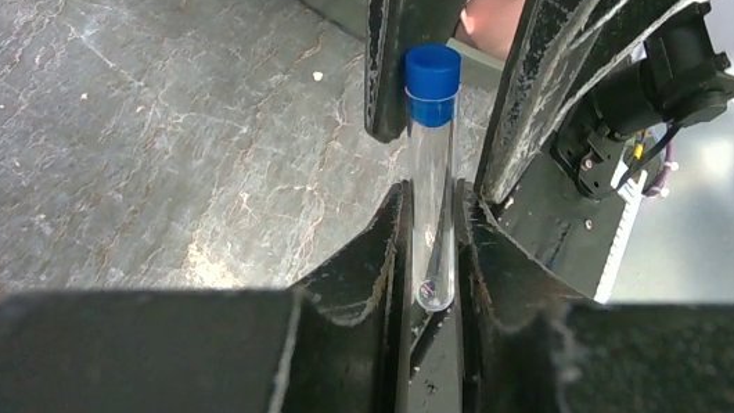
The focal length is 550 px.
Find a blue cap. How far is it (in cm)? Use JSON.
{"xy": [434, 82], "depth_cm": 12.0}
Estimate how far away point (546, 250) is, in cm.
43.7
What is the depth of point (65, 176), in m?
0.262
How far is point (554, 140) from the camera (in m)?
0.484
